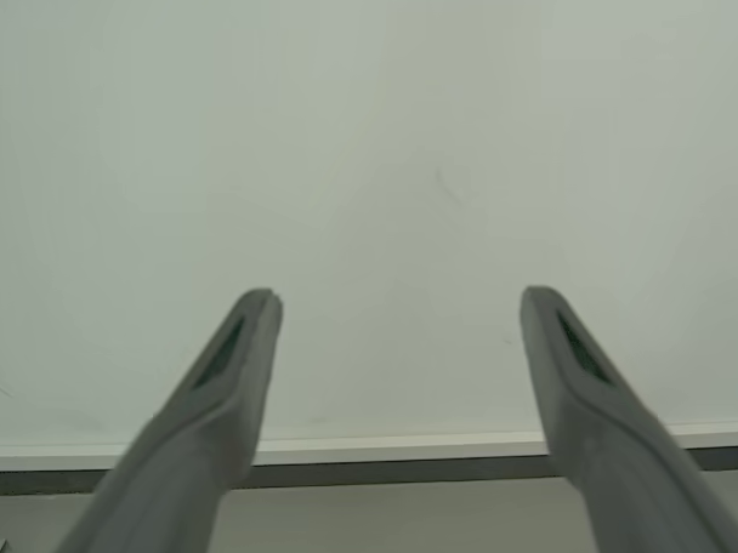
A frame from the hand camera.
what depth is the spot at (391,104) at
I'd estimate 47.5 cm.
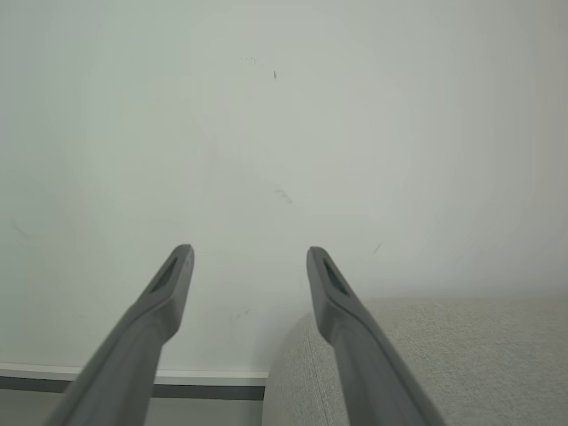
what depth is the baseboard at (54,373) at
I'd estimate 48.3 cm.
